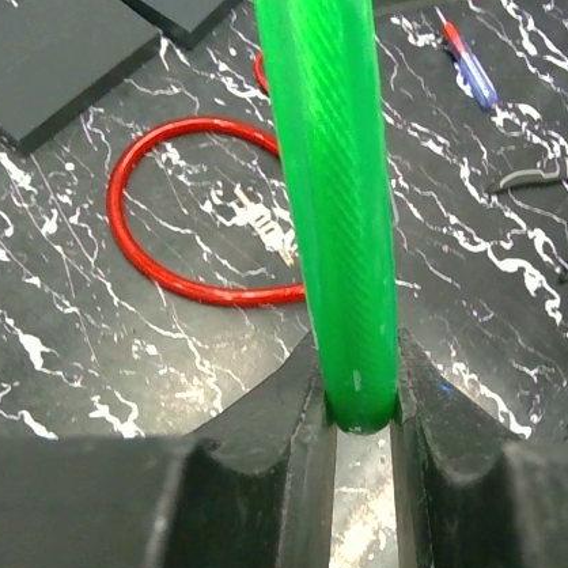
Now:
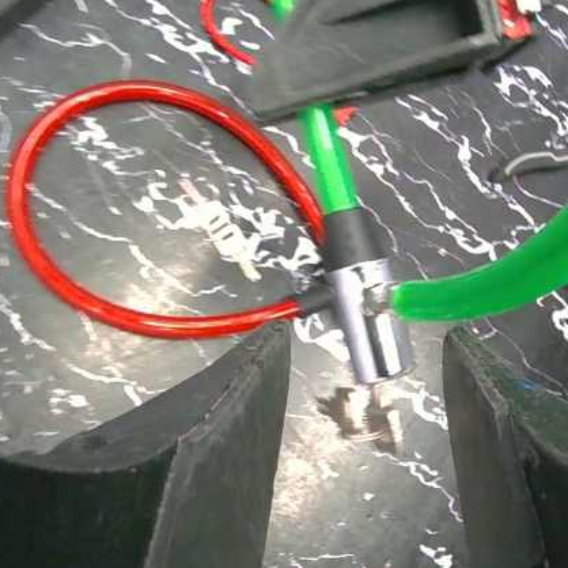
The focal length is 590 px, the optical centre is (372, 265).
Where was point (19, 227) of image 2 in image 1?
[116, 221]
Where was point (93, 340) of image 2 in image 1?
[164, 304]
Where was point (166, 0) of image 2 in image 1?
[227, 60]
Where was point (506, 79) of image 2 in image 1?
[501, 114]
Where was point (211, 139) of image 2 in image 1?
[258, 159]
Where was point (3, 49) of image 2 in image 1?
[110, 97]
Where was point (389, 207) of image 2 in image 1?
[400, 212]
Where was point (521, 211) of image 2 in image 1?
[515, 218]
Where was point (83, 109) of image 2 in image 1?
[163, 137]
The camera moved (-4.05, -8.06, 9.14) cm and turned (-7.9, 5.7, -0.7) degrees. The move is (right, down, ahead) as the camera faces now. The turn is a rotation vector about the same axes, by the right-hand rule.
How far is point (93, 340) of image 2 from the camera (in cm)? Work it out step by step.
In image 1: (164, 304)
Lens distortion: small
Without the rotation = (164, 304) rotated by (7.9, -5.7, 0.7) degrees = (95, 219)
Disparity in y = 219 - 340 = -121 px
Pixels from centre = 219 - 265 = -46 px
Depth = (focal length * move down - pixels from centre * move ahead) / disparity = (590 * (-8.06) - (-46) * 9.14) / (-121) = (-4755.4 - (-420.44)) / (-121) = -4334.96 / (-121) = 35.8 cm
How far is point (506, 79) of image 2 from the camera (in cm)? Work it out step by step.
In image 1: (501, 114)
Lens distortion: small
Without the rotation = (501, 114) rotated by (7.9, -5.7, 0.7) degrees = (447, 28)
Disparity in x = 447 - 506 = -59 px
Pixels from centre = 447 - 372 = 75 px
Depth = (focal length * move right - pixels from centre * move ahead) / disparity = (590 * (-4.05) - 75 * 9.14) / (-59) = (-2389.5 - 685.5) / (-59) = -3075 / (-59) = 52.1 cm
